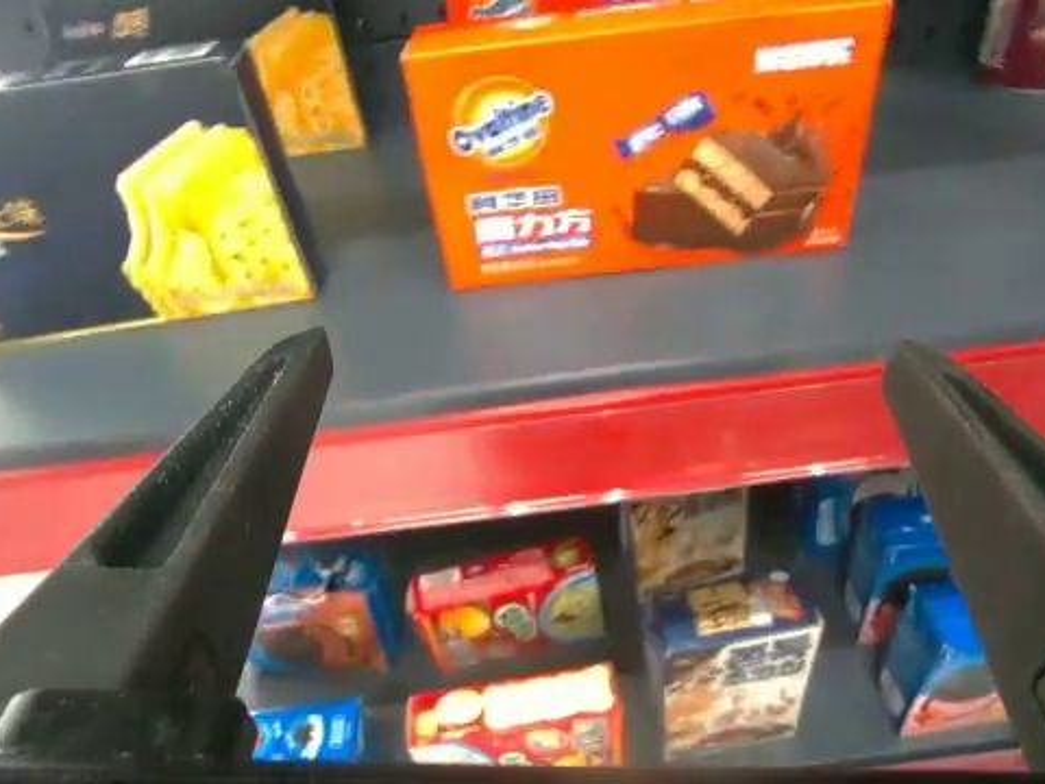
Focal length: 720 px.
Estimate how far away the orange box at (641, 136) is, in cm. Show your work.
Actual span ~ 16.6 cm
Opposite edges: (422, 161), (872, 111)
Span in pixels = sqrt((872 - 422)**2 + (161 - 111)**2) = 453 px
Depth = focal length * actual span / span in pixels = 720 * 16.6 / 453 = 26.4 cm
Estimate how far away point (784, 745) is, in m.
0.515
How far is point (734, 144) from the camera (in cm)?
26.9
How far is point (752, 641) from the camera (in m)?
0.443
